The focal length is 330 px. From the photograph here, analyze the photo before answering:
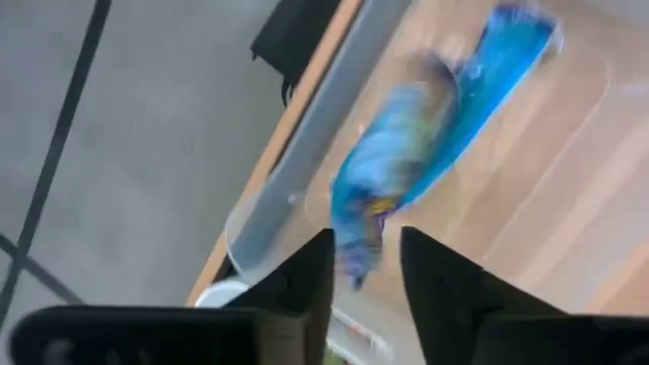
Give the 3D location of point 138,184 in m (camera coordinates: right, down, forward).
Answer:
(-0.614, -0.005, 1.059)

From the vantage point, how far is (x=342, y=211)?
21.2cm

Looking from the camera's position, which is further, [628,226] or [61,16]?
[61,16]

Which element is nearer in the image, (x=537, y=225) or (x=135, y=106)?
(x=537, y=225)

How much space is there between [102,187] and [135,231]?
190 millimetres

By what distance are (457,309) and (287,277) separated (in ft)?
0.115

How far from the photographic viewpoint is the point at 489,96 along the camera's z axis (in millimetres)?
164

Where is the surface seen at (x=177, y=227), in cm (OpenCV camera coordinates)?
(-47.3, 13.3, 103.5)

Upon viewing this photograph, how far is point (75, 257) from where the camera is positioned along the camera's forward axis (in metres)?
1.157

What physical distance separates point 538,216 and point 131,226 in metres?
1.187

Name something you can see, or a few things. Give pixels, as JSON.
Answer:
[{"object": "blue granola bar", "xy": [416, 161]}]

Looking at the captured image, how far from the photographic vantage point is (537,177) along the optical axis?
0.194 metres

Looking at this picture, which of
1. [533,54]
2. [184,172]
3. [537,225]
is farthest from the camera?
[184,172]

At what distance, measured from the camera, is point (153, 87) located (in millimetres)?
1008

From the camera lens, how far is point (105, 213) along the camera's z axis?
1103mm

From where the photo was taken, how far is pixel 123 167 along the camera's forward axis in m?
1.068

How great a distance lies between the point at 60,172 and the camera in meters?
1.138
